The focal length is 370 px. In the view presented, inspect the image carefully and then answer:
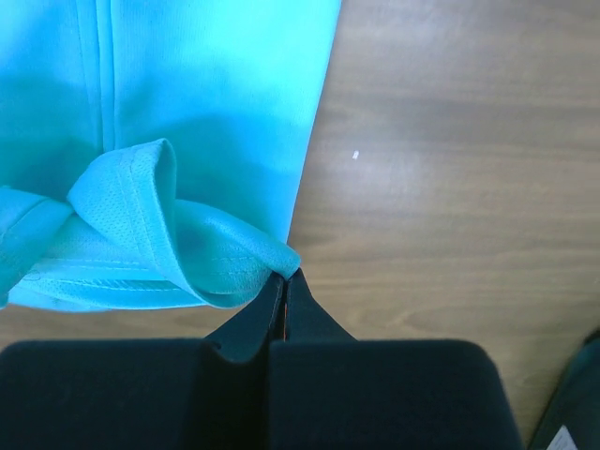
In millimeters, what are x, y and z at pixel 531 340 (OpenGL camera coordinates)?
(176, -88, -281)

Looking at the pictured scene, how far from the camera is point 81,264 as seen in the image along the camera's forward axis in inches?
5.61

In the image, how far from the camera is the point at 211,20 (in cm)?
15.4

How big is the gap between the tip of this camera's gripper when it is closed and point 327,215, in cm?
7.3

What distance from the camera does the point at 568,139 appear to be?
198 millimetres

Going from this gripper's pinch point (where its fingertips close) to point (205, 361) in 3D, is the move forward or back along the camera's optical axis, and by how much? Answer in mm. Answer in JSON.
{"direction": "back", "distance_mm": 111}

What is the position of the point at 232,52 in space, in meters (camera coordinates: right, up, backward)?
(-0.030, 0.076, -0.160)

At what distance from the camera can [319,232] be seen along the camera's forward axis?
8.63 inches

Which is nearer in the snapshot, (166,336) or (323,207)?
(323,207)

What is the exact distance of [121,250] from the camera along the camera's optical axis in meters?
0.137

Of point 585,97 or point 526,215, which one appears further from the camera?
point 526,215

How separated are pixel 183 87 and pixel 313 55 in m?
0.060

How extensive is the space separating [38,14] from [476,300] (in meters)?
0.288

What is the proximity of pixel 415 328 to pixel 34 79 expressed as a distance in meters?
0.266

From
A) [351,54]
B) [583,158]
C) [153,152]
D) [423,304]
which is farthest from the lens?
[423,304]

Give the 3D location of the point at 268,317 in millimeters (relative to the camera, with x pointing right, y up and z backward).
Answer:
(-9, -23, -94)

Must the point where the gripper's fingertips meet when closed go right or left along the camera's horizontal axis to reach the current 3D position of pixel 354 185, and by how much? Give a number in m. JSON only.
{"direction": "right", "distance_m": 0.035}

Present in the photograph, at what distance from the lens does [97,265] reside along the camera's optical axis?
14.3 cm

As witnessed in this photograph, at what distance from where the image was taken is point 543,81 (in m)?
0.181

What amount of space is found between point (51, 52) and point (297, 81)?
0.350 feet

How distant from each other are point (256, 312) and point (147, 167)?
0.208ft

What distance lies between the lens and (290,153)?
18.1cm

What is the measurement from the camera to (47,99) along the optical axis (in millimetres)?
165

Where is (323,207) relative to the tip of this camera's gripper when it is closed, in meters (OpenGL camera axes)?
(0.018, 0.031, -0.062)

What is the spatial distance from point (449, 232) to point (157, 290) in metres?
0.168

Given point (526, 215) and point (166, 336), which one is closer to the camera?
point (526, 215)

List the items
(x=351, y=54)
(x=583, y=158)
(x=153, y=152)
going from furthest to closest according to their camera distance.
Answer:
(x=583, y=158)
(x=351, y=54)
(x=153, y=152)
